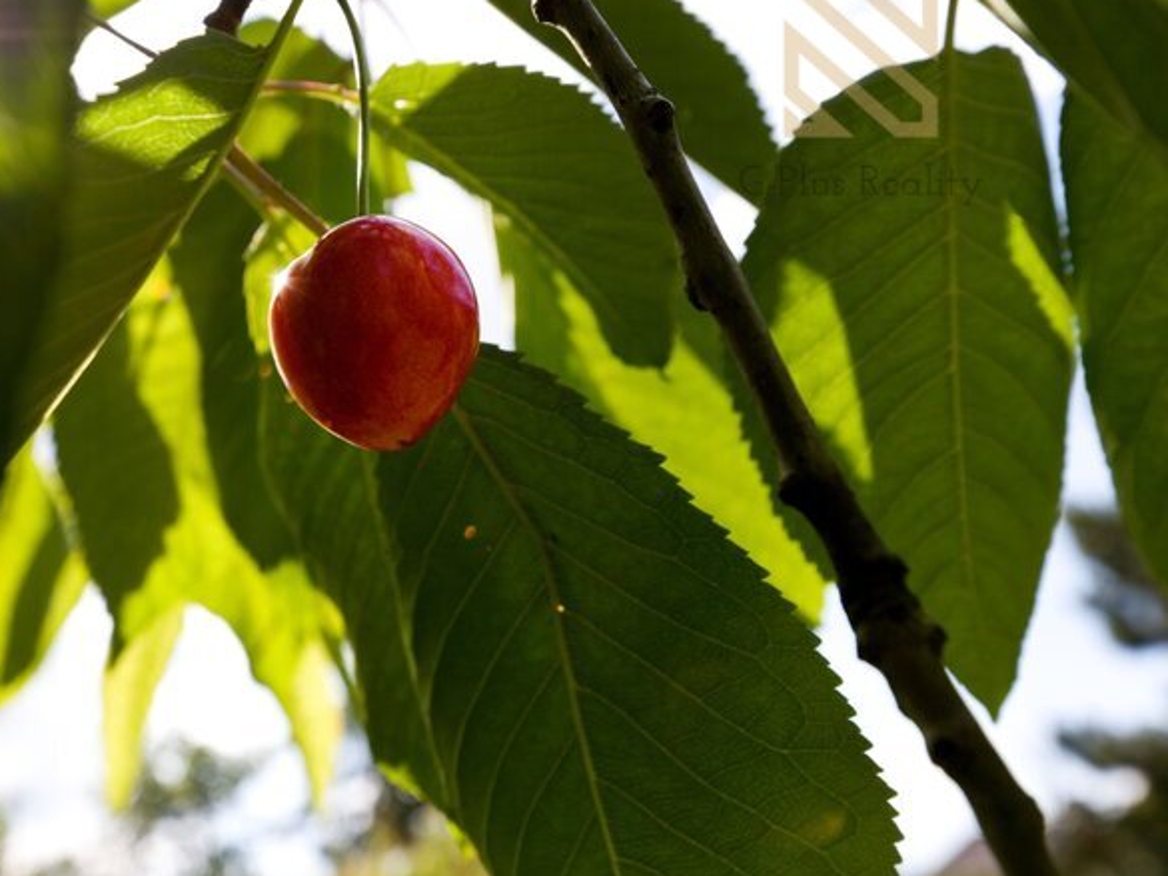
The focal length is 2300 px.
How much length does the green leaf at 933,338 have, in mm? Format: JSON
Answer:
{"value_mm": 75}
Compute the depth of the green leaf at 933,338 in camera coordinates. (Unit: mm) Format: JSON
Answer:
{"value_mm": 269}
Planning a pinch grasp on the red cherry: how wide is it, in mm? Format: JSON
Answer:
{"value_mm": 21}
